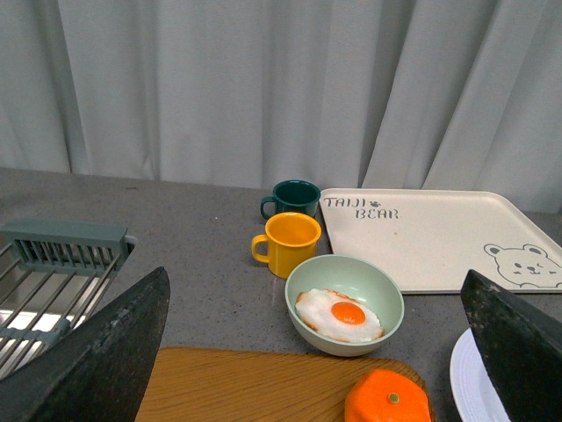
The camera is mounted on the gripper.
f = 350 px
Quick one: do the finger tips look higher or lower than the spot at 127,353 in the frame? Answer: In the frame, the finger tips appear higher than the spot at 127,353.
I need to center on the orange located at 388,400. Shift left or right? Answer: Going by the photo, right.
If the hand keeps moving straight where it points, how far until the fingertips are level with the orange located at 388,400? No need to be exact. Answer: Approx. 9 cm.
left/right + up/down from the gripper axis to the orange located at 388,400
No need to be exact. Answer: You'd move 8 cm to the right and 20 cm down.
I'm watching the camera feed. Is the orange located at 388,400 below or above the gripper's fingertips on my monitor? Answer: The orange located at 388,400 appears below the gripper's fingertips in the photo.
